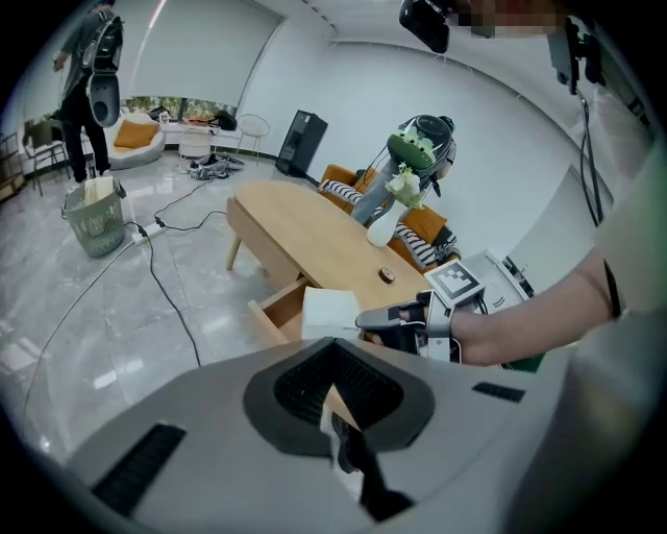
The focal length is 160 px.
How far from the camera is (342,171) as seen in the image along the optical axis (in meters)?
1.752

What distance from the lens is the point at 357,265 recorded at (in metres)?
0.483

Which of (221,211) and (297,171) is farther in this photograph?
(297,171)

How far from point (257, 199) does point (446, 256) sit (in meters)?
1.538

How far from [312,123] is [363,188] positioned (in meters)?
1.349

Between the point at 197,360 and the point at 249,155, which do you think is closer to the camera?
the point at 197,360

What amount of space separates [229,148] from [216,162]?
3.938 ft

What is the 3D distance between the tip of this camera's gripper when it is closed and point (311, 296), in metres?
0.182

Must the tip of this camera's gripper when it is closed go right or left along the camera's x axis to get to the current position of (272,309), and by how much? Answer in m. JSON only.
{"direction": "left", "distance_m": 0.141}

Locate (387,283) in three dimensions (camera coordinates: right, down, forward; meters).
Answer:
(0.176, 0.061, 0.487)

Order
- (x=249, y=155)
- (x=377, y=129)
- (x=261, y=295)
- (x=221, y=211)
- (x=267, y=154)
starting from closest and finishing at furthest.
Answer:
(x=261, y=295)
(x=221, y=211)
(x=377, y=129)
(x=249, y=155)
(x=267, y=154)

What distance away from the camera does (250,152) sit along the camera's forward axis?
2.366 m

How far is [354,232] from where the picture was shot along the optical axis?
0.659 metres

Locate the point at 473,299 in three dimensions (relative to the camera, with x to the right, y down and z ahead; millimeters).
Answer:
(195, 49, 171)

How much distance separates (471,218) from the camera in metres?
1.466

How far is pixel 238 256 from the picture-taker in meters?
0.833

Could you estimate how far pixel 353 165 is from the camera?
2.103 m

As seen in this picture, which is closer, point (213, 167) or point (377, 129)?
point (213, 167)

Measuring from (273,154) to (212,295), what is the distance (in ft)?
10.565

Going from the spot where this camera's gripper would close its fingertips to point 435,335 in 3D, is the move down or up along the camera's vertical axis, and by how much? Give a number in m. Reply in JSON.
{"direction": "down", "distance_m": 0.034}

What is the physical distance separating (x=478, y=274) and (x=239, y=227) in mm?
2015

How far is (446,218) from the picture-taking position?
1.635m

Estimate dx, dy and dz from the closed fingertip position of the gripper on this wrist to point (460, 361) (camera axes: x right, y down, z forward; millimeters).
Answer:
(145, 63, 30)

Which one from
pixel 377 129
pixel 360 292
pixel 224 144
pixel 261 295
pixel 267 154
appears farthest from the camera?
pixel 267 154

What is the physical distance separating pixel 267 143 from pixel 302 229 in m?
3.146

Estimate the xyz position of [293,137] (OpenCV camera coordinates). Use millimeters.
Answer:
(-615, -2020, 2067)

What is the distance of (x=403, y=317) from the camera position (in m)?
0.205
